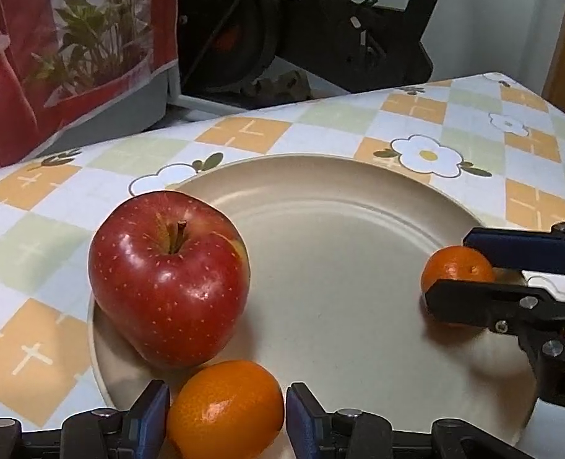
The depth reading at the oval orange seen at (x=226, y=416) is 5.0 inches.
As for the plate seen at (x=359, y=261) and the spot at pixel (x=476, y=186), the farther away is the spot at pixel (x=476, y=186).
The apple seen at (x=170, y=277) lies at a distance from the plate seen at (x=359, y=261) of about 4.4 inches.
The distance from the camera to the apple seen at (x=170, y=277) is 6.0 inches.
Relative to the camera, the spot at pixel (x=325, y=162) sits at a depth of 10.3 inches.
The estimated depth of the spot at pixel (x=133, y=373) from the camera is 6.6 inches.
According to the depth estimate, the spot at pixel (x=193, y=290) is 6.0 inches from the camera.
